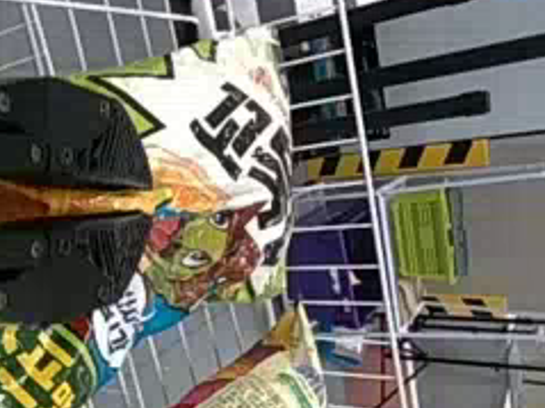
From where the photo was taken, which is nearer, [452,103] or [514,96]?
[452,103]

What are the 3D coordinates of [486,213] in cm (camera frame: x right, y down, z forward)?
(82.5, 3.5, 183.2)

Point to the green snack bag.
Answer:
(226,140)

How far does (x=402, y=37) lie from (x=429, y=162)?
492mm

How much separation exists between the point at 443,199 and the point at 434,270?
0.251 metres

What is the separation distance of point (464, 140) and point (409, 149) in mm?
221

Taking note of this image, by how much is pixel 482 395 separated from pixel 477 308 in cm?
92.9

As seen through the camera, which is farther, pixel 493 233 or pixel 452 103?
pixel 493 233

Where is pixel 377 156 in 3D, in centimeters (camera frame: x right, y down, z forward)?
(43.9, -19.9, 202.4)

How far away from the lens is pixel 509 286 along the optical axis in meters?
1.845

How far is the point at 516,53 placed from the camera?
3.303 ft

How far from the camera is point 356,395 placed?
2.440 m

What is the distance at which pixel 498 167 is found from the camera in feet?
5.692

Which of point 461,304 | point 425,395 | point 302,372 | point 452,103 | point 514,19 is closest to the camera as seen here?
point 302,372

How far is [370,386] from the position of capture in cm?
251.2

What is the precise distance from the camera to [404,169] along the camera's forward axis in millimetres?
1948

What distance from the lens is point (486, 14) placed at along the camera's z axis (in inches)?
65.95

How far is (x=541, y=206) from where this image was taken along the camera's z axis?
171.9cm
